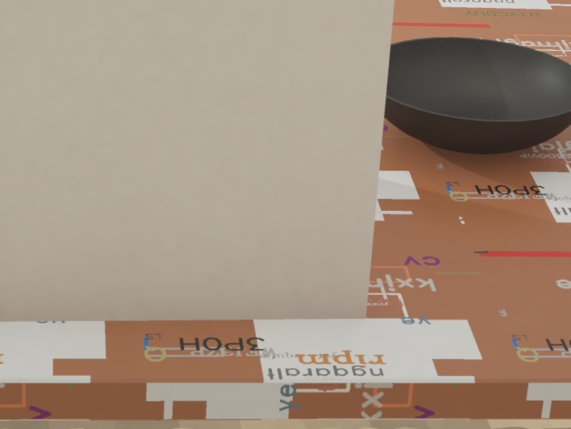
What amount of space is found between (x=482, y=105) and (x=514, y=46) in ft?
0.192

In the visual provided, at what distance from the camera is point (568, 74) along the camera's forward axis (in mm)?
1546

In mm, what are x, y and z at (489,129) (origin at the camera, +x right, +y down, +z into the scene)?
(157, -65, 1432)

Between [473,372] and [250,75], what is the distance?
0.234 meters

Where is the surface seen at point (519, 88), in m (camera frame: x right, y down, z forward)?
(0.198, -0.106, 1.576)

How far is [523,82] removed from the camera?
62.06 inches

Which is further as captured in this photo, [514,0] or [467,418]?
[514,0]

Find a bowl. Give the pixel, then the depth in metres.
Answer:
(477, 94), 1.582 metres

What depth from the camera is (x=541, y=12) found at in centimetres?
181.9

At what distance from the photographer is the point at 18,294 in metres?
1.193

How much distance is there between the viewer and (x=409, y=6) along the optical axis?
1813 mm

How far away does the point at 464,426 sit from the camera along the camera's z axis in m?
2.801

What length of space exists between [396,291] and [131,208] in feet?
0.672

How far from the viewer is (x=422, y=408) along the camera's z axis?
117.4 centimetres

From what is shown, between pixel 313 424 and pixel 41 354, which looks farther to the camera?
pixel 313 424

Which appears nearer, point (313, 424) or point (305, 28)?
point (305, 28)

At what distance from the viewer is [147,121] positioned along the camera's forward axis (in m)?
1.153

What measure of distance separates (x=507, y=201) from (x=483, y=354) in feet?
0.786
